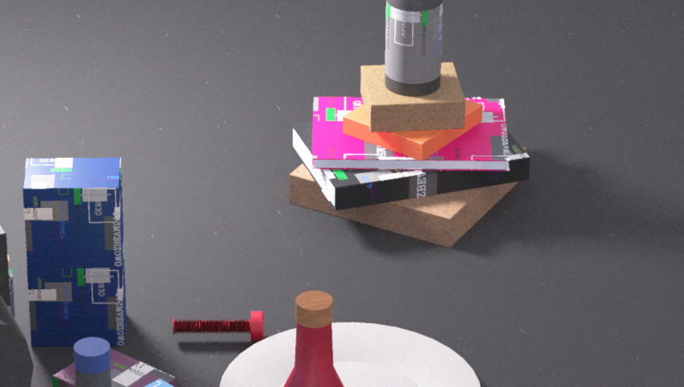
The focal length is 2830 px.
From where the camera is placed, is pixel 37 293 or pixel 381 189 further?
pixel 381 189

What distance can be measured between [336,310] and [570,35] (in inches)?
27.15

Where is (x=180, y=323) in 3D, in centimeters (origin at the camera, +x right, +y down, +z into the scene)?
(-15.8, 12.8, 277.8)

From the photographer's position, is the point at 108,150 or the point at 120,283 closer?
the point at 120,283

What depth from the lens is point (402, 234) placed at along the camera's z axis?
2.972 m

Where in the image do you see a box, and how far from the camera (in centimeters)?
(412, 109), 295.7 centimeters

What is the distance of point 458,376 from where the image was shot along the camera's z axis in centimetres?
271.0

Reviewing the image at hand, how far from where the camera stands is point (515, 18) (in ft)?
11.263

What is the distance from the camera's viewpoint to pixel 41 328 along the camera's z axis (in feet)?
9.065

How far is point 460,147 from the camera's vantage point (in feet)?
9.791

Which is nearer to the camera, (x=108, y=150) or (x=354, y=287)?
(x=354, y=287)

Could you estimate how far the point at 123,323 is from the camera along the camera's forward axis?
2.772m

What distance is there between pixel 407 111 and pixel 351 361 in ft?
1.083

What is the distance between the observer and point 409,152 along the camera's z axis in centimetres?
296.1

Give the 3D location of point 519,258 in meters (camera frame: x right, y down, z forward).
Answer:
(0.183, 0.067, 2.932)

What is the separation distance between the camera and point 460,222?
9.704 feet

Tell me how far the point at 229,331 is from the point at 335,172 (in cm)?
26.2

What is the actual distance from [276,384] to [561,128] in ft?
2.040
